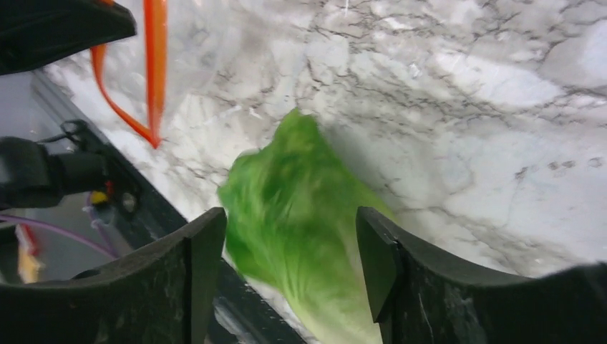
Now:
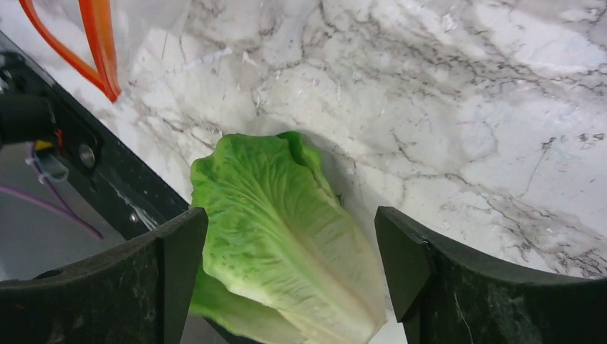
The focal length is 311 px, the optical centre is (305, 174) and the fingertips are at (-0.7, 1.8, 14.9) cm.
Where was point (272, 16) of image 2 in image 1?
[271, 77]
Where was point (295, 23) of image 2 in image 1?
[289, 81]
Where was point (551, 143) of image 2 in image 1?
[524, 173]
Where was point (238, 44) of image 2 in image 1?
[245, 102]
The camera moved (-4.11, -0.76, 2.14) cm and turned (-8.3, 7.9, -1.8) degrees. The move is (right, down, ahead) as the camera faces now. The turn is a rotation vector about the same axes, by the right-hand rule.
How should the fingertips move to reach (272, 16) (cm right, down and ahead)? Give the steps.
Match in image 1: (271, 77)
Lens distortion: small
With the camera's turn undone = (271, 77) rotated by (8.3, -7.9, 1.8) degrees = (227, 20)
Disparity in x = 227 - 272 = -45 px
Pixels from centre = 227 - 305 = -78 px
Depth = (focal length × move right - pixels from centre × move ahead) / disparity = (311 × (-4.11) - (-78) × 2.14) / (-45) = (-1278.21 - (-166.92)) / (-45) = -1111.29 / (-45) = 24.7 cm
Right of the camera = (x - centre x) × depth / focal length = (272 - 305) × 24.7 / 311 = -2.6 cm
Down from the camera = (y - centre y) × depth / focal length = (16 - 174) × 24.7 / 311 = -12.5 cm
Offset = (right, down, depth) - fingertips = (-2.6, -12.5, 24.7) - (-0.7, 1.8, 14.9) = (-1.9, -14.3, 9.8) cm
If I closed now, would that point be between the fingertips? no
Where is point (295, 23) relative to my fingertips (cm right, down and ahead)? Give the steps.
Match in image 1: (289, 81)
Lens distortion: small
With the camera's turn undone = (289, 81) rotated by (8.3, -7.9, 1.8) degrees = (247, 26)
Disparity in x = 247 - 295 = -48 px
Pixels from centre = 247 - 305 = -58 px
Depth = (focal length × move right - pixels from centre × move ahead) / disparity = (311 × (-4.11) - (-58) × 2.14) / (-48) = (-1278.21 - (-124.12)) / (-48) = -1154.09 / (-48) = 24.0 cm
Right of the camera = (x - centre x) × depth / focal length = (295 - 305) × 24.0 / 311 = -0.8 cm
Down from the camera = (y - centre y) × depth / focal length = (23 - 174) × 24.0 / 311 = -11.7 cm
Offset = (right, down, depth) - fingertips = (-0.8, -11.7, 24.0) - (-0.7, 1.8, 14.9) = (-0.1, -13.5, 9.1) cm
If I closed now, would that point be between the fingertips? no
